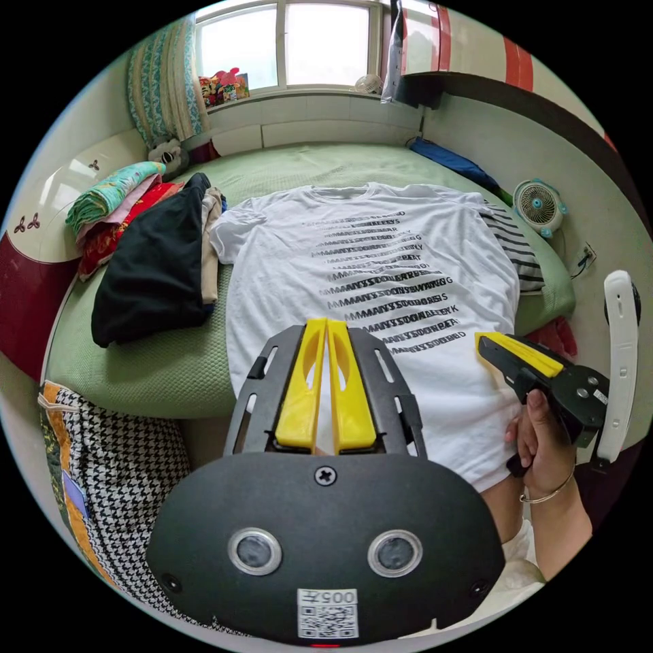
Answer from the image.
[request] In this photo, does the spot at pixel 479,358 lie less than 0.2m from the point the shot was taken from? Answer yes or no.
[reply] No
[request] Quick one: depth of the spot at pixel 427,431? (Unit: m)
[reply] Around 0.222m
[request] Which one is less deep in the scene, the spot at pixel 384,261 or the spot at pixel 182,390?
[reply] The spot at pixel 182,390
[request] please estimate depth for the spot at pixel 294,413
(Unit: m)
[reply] Around 0.070m
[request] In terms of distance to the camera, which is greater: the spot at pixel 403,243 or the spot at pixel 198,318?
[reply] The spot at pixel 403,243
